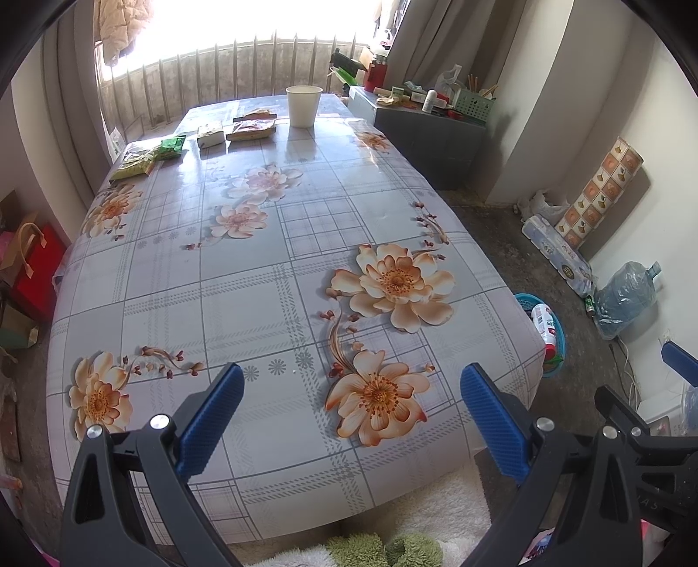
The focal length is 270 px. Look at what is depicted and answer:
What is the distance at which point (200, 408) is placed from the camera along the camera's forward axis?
6.8cm

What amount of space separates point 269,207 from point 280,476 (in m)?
0.299

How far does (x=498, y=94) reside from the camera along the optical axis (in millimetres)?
893

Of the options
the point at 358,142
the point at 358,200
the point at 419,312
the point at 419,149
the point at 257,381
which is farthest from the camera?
the point at 419,149

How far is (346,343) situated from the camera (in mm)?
237

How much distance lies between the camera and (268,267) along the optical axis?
0.888 ft

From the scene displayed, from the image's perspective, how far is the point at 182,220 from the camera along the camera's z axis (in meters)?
0.293

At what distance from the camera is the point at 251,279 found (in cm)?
25.9

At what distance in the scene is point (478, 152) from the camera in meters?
1.165

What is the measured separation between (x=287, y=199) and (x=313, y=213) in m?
0.045

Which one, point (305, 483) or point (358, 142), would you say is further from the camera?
point (358, 142)

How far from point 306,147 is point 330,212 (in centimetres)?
19.0

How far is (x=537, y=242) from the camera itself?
1127mm

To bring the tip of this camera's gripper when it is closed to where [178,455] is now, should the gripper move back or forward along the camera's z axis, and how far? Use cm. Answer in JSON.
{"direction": "back", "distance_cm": 8.1}

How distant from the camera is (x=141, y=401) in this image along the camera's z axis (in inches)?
6.80

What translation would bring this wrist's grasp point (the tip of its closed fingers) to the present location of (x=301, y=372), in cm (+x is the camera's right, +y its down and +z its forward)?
(-4.0, 3.2, 8.6)

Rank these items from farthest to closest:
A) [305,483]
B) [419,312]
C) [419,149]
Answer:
1. [419,149]
2. [419,312]
3. [305,483]

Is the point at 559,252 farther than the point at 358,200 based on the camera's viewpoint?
Yes

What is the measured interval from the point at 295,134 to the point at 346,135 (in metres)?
0.100

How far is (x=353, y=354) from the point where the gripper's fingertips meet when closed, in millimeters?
103

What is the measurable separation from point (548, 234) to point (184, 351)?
1.506 meters

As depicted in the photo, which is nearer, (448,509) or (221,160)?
(448,509)

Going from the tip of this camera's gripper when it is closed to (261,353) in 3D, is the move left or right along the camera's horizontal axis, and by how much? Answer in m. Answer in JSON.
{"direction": "left", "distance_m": 0.075}

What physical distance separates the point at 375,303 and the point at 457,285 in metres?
0.102

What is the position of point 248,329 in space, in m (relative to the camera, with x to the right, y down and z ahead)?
(-0.092, 0.032, 0.231)

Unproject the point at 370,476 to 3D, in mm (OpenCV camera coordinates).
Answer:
(17, 146, 178)

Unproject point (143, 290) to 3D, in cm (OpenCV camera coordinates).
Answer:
(-22.5, -0.3, 23.1)
